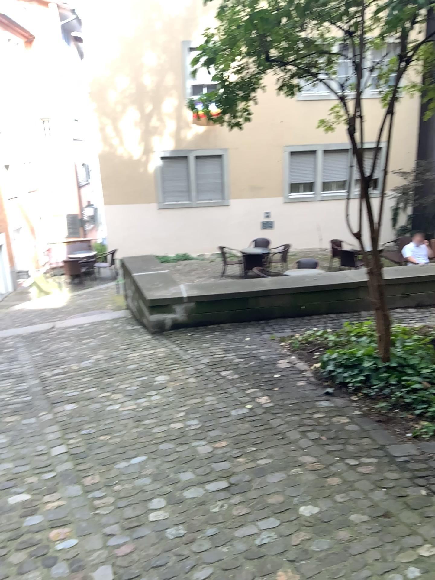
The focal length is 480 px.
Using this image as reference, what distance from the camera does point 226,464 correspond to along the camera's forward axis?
2648mm

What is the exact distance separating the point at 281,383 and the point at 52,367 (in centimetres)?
212

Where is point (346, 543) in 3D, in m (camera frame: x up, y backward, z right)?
(-1.09, -2.02, 0.54)

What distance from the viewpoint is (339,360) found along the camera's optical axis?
3873mm

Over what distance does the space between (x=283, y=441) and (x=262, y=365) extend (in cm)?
129

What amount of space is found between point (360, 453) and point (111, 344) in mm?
2969

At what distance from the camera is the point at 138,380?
393 centimetres

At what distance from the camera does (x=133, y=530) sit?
7.12 feet

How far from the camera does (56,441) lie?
2.99 m

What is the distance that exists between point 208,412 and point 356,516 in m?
1.32

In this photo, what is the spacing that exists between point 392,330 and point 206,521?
273 cm

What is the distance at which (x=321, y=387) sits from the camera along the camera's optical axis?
11.8ft

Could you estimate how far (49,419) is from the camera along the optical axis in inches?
131

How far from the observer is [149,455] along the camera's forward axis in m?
2.78

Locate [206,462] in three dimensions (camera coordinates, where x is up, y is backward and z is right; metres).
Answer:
(-0.99, -2.68, -0.06)

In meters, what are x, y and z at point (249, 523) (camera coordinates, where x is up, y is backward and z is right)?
(-1.07, -2.17, 0.15)

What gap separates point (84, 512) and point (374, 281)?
2627 mm

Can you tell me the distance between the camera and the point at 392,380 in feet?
11.3
